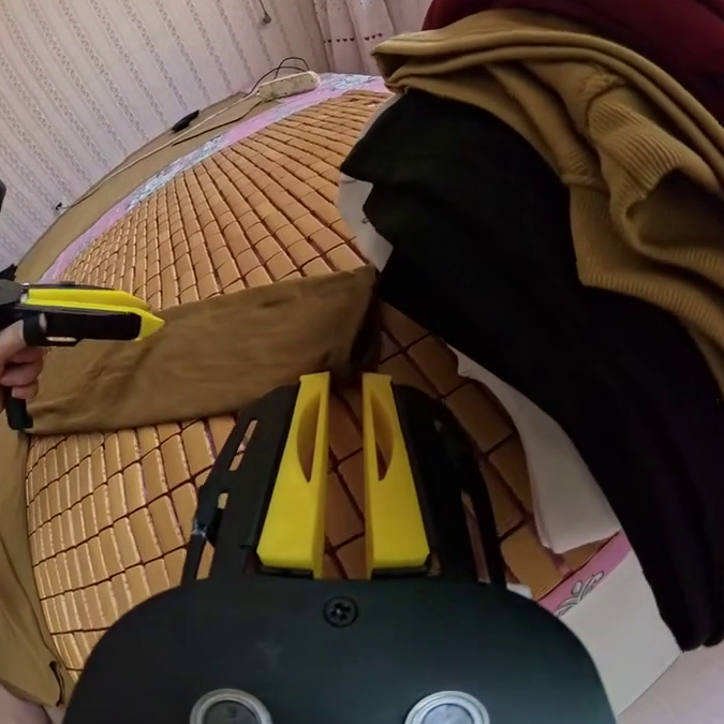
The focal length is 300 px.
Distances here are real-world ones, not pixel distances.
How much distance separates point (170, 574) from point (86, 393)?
226mm

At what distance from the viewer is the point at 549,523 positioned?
0.09m

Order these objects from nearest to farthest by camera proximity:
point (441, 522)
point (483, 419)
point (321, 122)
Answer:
point (441, 522), point (483, 419), point (321, 122)

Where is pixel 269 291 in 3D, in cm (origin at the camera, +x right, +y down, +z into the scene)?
(-7.9, -6.2, 24.8)

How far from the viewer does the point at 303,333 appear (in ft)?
0.72

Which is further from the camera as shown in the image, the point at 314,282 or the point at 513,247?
the point at 314,282

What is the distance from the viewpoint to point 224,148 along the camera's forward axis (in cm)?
55.4

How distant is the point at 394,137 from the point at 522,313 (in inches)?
3.80

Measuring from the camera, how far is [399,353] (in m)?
0.20

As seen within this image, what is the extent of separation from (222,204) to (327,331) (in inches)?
12.84

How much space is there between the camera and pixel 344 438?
7.03 inches

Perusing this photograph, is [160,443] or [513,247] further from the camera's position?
[160,443]

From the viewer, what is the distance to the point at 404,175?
0.10 metres

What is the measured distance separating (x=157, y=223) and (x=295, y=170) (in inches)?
10.90

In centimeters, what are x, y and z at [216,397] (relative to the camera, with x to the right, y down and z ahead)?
(-11.0, 2.6, 21.0)

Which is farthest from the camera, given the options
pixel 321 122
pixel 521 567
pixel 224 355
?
pixel 321 122

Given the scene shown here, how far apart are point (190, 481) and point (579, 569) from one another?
0.26m

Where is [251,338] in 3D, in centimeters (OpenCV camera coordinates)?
(-8.7, -1.9, 22.8)

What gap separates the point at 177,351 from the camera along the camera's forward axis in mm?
238

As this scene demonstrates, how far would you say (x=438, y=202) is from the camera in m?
0.09

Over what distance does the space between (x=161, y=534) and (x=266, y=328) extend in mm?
180

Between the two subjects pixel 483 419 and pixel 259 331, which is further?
pixel 259 331

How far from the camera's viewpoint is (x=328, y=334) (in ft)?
0.71
